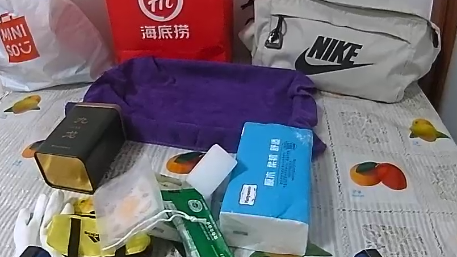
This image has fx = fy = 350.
To reach the dark tea tin near (82,153) from the image centre, should the gripper move towards or away from the image's right edge? -> away from
Cutting away the image from the bottom up, is the blue tissue pack gone before the green packet near (209,247)? -> no
